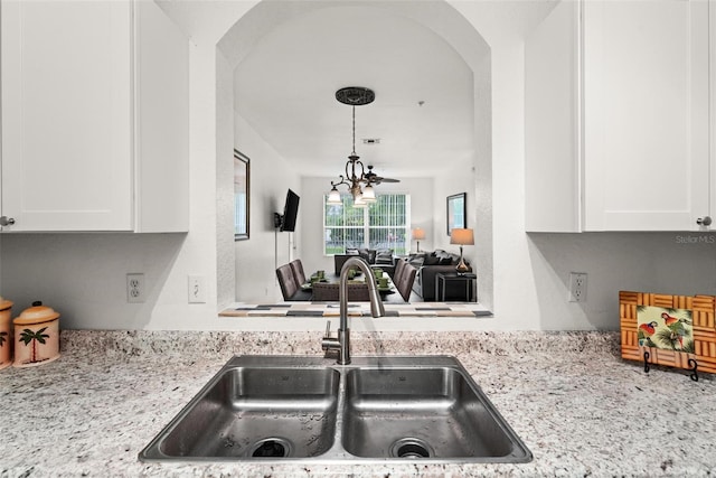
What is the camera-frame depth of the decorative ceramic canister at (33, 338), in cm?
131.2
